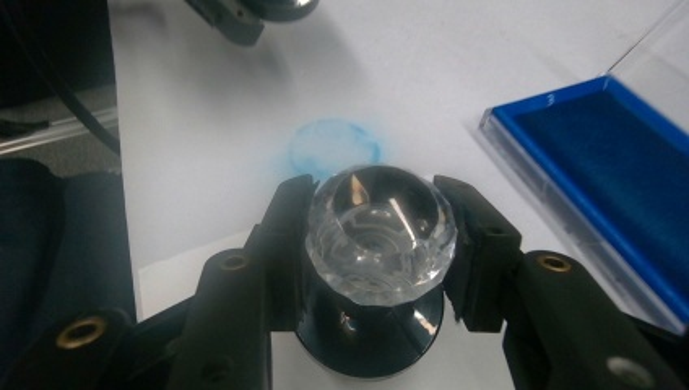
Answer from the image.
Distance of point column 574, row 125 from the lens in millimetres?

Point column 574, row 125 is at a depth of 185 millimeters.

Tell me the distance from the viewpoint to point column 228, row 285. (Unit: millimetres)

The distance from the camera to point column 228, row 285 is 66 millimeters.

What's the z-distance of point column 423, row 320 from the camera in millimetres?

From the lens, point column 423, row 320 is about 97 millimeters away.

How far is point column 166, row 155 from me, looking through this camera in millimetres?

Seen from the camera, point column 166, row 155 lies at a depth of 186 millimeters.

If I'm looking through this camera, how far away is point column 103, row 228 in millimetres?

Relative to the camera, point column 103, row 228 sits at a depth of 209 millimeters.

Out of point column 116, row 38 and point column 95, row 296, which one is the farther away?

Of point column 116, row 38 and point column 95, row 296, the one sitting further away is point column 116, row 38.

how far apart point column 116, row 38 and point column 423, row 320
(Unit: millimetres)

The distance separating point column 116, row 38 and point column 423, row 320 is roughly 272 millimeters.

